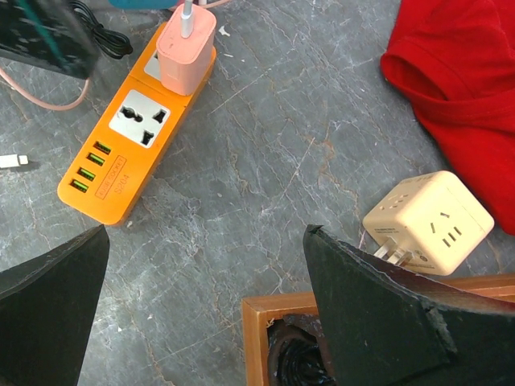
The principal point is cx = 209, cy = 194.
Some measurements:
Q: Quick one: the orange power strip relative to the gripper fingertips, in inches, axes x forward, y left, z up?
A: (3.8, 2.4, 1.8)
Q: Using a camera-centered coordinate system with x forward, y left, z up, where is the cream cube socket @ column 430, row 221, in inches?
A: (9.5, -6.1, -0.8)
